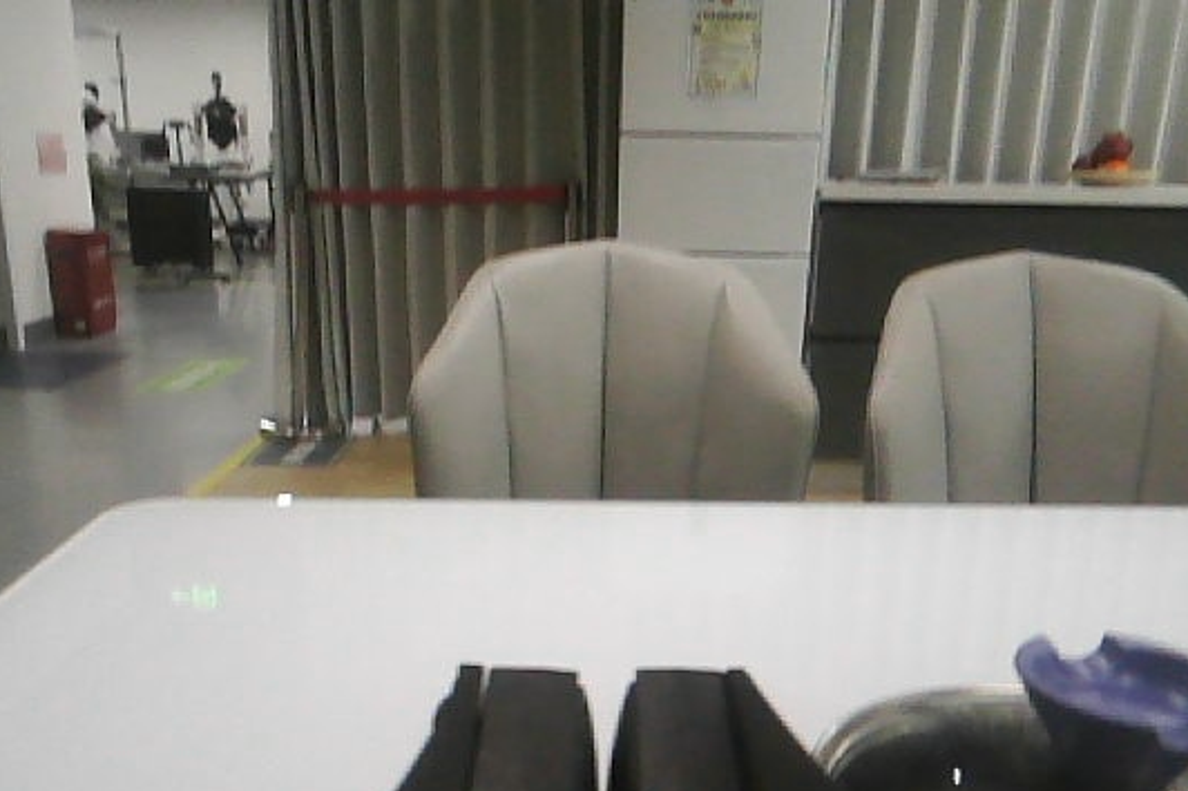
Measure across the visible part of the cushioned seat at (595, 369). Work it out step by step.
Real size ≈ 44.5 cm
Endpoints: (421, 368), (805, 372)
Apparent size = sqrt((805 - 421)^2 + (372 - 368)^2) = 384 px
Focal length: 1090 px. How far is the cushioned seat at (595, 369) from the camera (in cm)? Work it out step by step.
Depth = focal length * real size / apparent size = 1090 * 44.5 / 384 = 126.3 cm
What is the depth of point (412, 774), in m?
0.094
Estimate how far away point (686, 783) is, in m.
0.096
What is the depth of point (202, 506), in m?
0.897
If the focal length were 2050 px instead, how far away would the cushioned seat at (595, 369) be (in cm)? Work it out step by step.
Depth = focal length * real size / apparent size = 2050 * 44.5 / 384 = 237.6 cm
